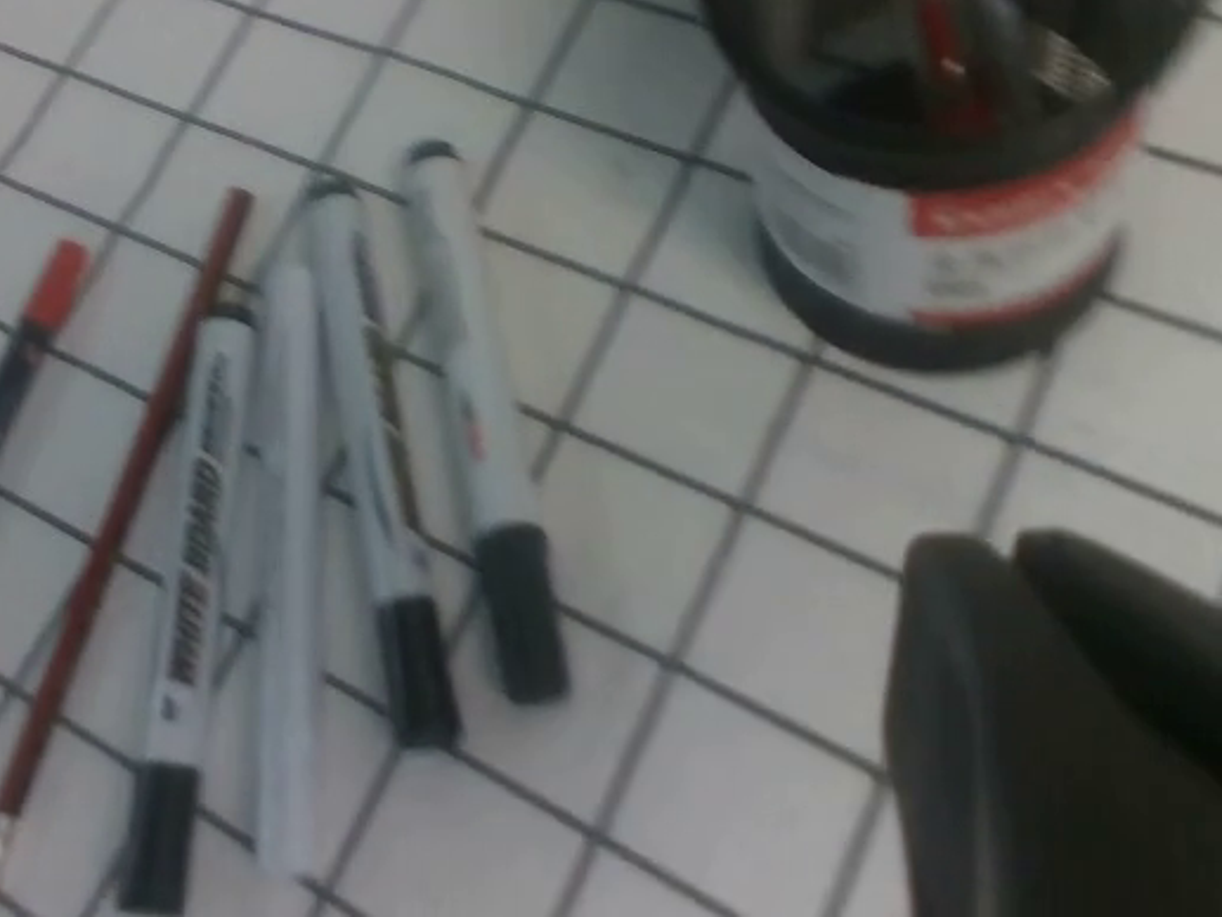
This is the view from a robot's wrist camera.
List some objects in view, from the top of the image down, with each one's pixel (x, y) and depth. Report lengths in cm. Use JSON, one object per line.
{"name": "white pen", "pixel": [287, 393], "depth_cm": 35.5}
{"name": "white pen", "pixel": [497, 492], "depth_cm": 33.7}
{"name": "white pen", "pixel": [421, 703], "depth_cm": 32.0}
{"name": "white pen", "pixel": [161, 828], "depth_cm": 32.2}

